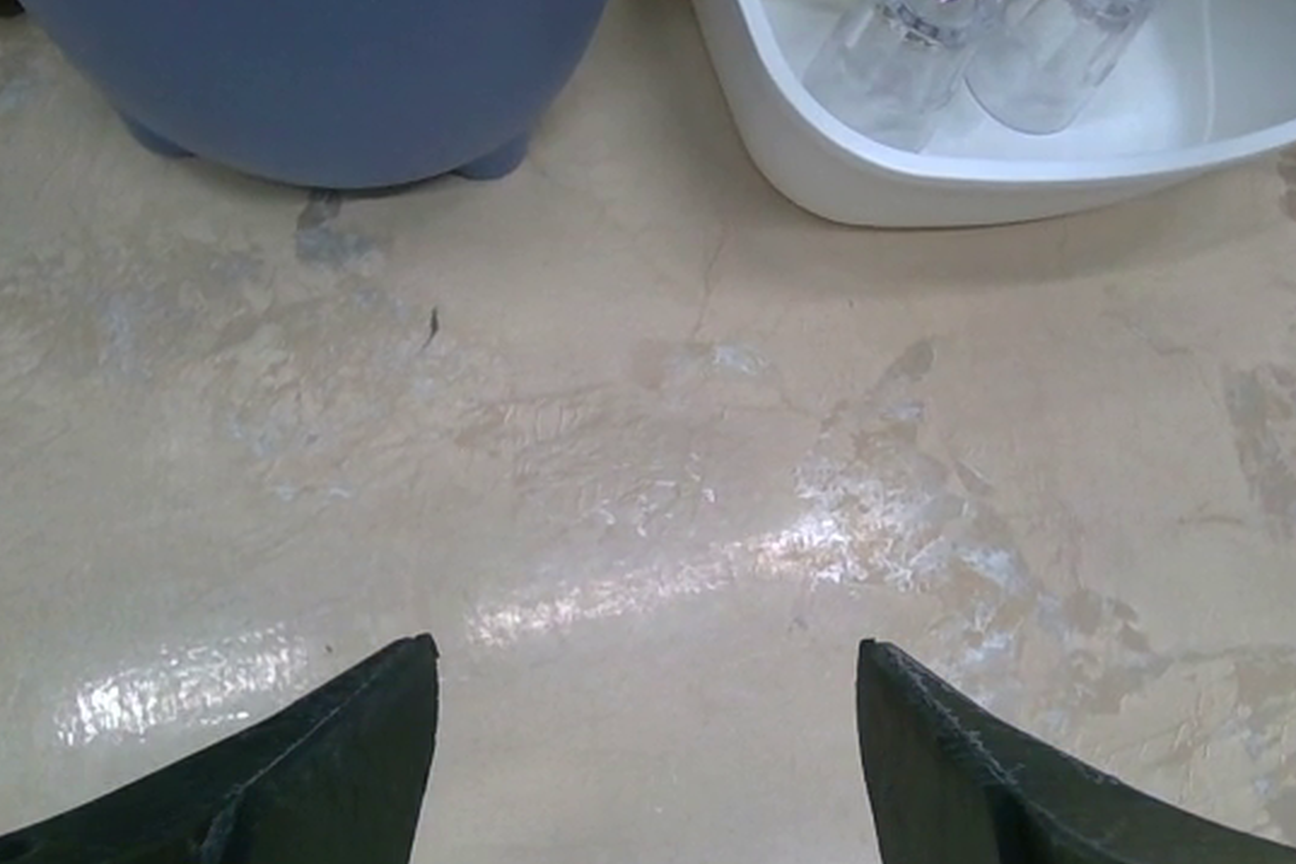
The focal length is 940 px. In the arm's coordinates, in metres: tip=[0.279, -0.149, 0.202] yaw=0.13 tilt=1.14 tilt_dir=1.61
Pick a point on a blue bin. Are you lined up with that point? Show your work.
Blue bin: pixel (307, 49)
Going straight down, the gripper lands at: (556, 724)
Gap right in the image ≈ -0.084 m
Gap up in the image ≈ 0.171 m
Image right, in the arm's axes = (cos(yaw), sin(yaw)) = (cos(0.13), sin(0.13)) = (0.992, 0.130)
Image up, in the arm's axes = (-sin(yaw), cos(yaw)) = (-0.130, 0.992)
Move = gap right × image right + gap up × image up = -0.084 × (0.992, 0.130) + 0.171 × (-0.130, 0.992) = (-0.106, 0.159) m
Goal = tip + move = (0.279, -0.149) + (-0.106, 0.159) = (0.173, 0.010) m
Length of the move = √((-0.106)² + 0.159²) = 0.191 m
Lined up (within 0.02 m)? 0.191 ≥ 0.02, so no
